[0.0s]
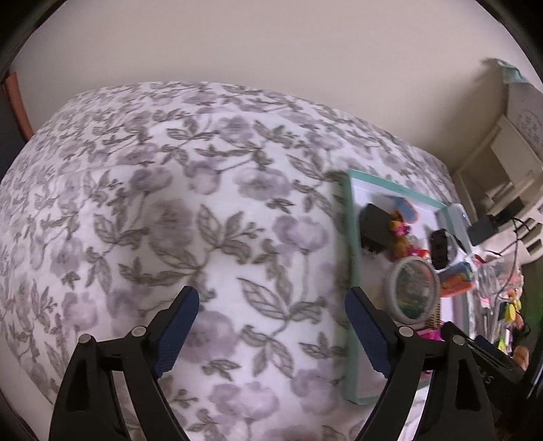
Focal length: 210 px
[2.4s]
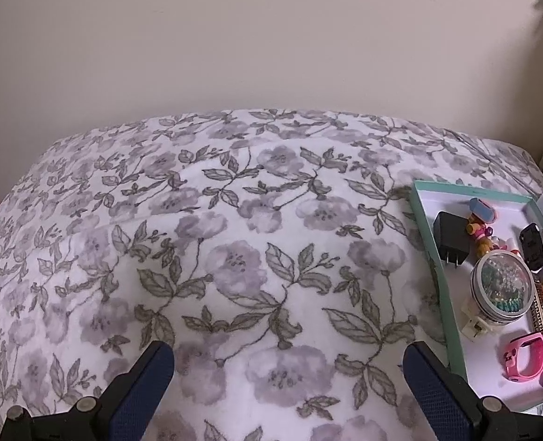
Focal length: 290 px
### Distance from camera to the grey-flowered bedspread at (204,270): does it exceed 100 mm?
Yes

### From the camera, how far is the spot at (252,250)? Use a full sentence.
From the lens, the spot at (252,250) is about 322 mm away.

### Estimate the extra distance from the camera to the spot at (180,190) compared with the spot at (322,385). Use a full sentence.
The spot at (180,190) sits deeper in the scene than the spot at (322,385), by 198 mm.

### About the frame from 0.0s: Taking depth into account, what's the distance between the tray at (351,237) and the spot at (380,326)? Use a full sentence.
The real-world distance between the tray at (351,237) and the spot at (380,326) is approximately 174 mm.

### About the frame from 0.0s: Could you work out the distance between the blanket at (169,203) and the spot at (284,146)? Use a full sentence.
Taking depth into account, the blanket at (169,203) and the spot at (284,146) are 196 mm apart.

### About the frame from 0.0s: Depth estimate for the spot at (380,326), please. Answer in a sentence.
The distance from the camera to the spot at (380,326) comes out to 74 mm.

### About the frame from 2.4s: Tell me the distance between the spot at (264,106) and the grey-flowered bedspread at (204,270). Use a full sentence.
The segment joining the spot at (264,106) and the grey-flowered bedspread at (204,270) has a length of 410 mm.

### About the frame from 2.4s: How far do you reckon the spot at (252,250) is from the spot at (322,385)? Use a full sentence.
The vector from the spot at (252,250) to the spot at (322,385) has a length of 166 mm.

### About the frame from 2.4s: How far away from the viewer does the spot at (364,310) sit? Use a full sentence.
Seen from the camera, the spot at (364,310) lies at a depth of 260 mm.

